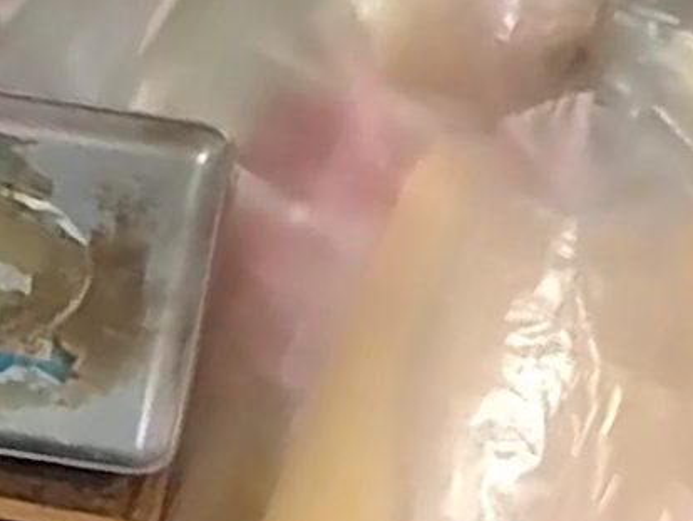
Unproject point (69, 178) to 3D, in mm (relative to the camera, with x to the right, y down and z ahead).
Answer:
(-153, -45, 656)

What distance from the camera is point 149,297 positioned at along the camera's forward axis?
60.9cm

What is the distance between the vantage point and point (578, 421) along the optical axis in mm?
475

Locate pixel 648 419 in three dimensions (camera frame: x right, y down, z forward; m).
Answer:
(0.117, 0.063, 0.476)

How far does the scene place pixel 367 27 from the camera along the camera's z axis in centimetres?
86.8

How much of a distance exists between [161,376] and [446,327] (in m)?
0.141

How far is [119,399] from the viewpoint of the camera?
571mm

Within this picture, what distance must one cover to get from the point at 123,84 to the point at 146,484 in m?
0.357

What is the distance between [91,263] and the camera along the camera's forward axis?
2.037 feet

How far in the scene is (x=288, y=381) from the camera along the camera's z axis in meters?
0.673

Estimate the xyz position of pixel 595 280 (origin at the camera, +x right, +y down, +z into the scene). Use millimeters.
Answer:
(103, 9, 513)

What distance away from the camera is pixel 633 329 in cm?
50.3

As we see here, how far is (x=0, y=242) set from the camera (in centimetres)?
62.3

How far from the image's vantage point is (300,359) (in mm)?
688
